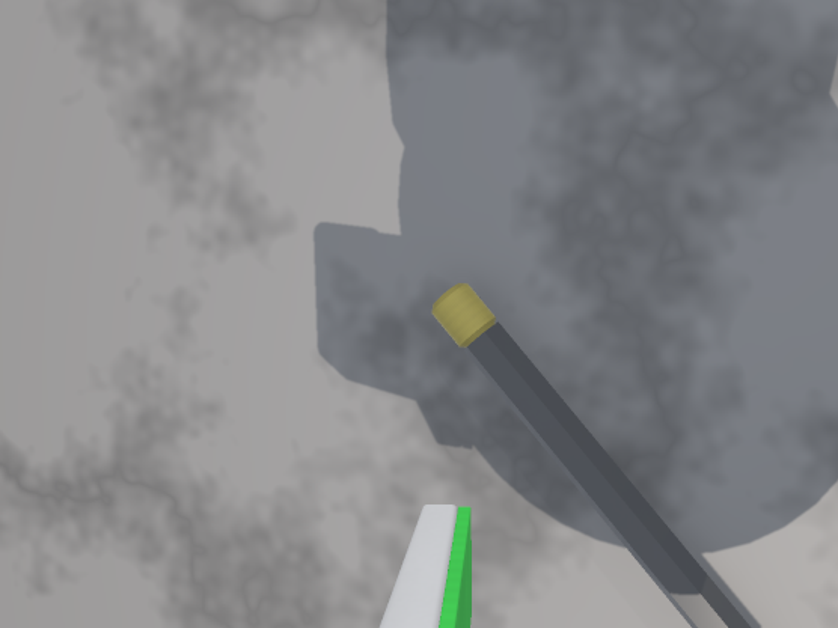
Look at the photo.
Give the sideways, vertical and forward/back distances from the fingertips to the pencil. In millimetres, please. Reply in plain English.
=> It needs 12 millimeters to the left, 0 millimeters up and 22 millimeters forward.
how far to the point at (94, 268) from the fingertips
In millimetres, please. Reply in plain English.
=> Approximately 134 millimeters.
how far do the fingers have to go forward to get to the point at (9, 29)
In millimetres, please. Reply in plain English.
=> 72 millimeters along the approach axis.
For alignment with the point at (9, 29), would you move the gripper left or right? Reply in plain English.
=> That's left.
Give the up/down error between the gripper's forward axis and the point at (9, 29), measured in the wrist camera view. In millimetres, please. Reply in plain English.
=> The point at (9, 29) is 77 millimeters up.
